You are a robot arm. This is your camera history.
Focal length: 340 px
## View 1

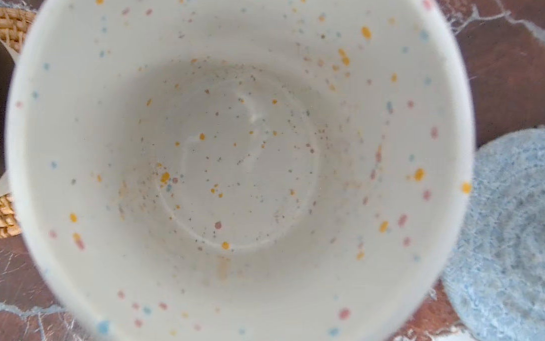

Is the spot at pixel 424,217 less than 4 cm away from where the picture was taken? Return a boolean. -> false
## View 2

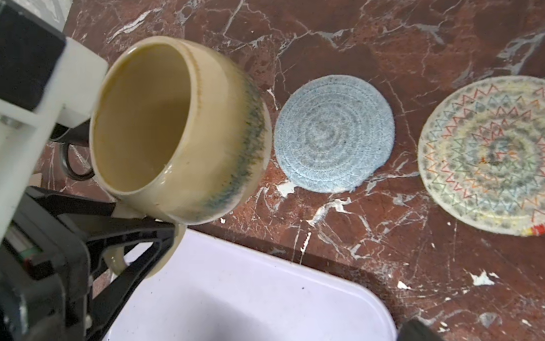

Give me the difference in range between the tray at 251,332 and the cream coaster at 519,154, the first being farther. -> The gap is 6.3 cm.
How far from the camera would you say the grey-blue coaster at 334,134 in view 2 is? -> Close to 31.7 cm.
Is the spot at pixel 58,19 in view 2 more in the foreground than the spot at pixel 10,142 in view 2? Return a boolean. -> false
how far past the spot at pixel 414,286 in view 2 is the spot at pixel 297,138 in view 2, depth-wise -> Roughly 5.5 cm farther from the camera.
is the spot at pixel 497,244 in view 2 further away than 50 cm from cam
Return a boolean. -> false
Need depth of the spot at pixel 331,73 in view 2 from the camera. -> 33.6 cm or so.
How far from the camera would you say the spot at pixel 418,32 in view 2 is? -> Estimated at 30.7 cm.
